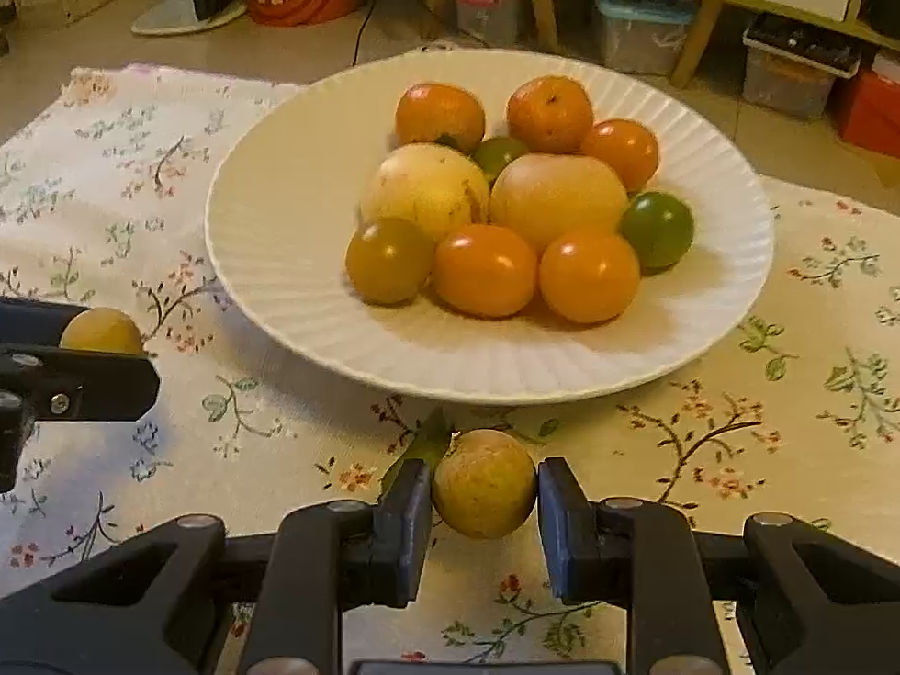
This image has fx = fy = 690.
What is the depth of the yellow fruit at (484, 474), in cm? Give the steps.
True size: about 2.3 cm
Edges: (483, 539), (485, 429)
Apparent size = sqrt((485 - 483)^2 + (539 - 429)^2) = 110 px
Distance from the camera = focal length * true size / apparent size = 690 * 2.3 / 110 = 14.4 cm
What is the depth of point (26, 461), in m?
0.204
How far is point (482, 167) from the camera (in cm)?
27.5
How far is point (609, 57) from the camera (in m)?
1.074
